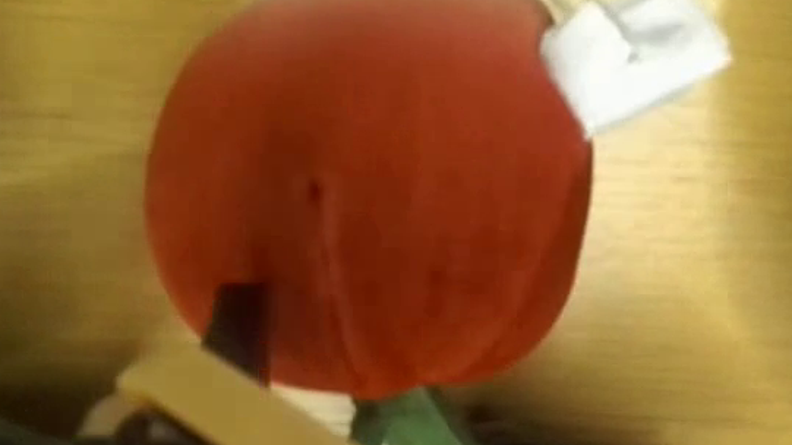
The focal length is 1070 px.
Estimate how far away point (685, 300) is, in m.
0.254
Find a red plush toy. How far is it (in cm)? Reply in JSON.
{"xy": [369, 174], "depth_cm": 15.5}
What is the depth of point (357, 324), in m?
0.160
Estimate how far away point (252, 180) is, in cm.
16.2
